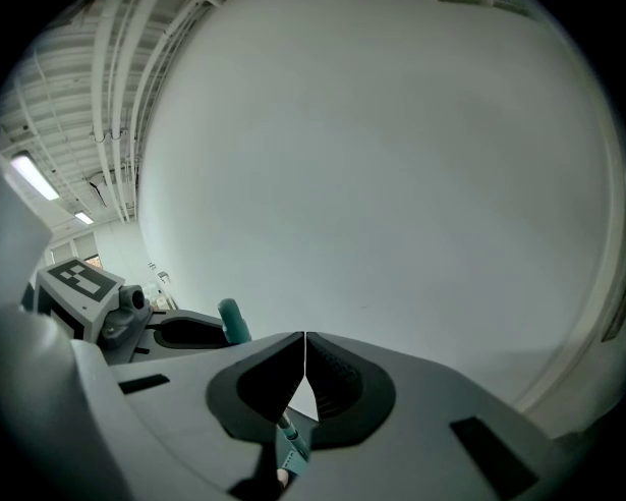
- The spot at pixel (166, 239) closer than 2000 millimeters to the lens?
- yes
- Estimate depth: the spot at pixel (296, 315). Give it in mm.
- 355 millimeters
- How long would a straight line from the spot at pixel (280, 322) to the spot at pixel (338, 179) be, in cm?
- 37.6 centimeters
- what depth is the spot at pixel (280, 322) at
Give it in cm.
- 39.7 centimeters
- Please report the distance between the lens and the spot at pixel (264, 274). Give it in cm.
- 36.9 centimeters
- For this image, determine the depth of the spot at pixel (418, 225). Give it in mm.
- 187 millimeters
